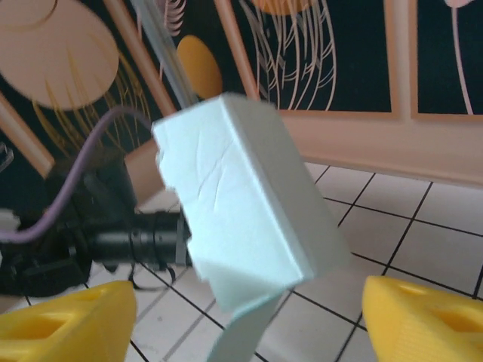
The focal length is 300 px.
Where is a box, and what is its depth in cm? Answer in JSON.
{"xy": [241, 204], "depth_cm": 14.1}
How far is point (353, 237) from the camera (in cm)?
48.2
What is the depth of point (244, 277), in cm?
13.6
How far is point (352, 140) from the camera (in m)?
0.618
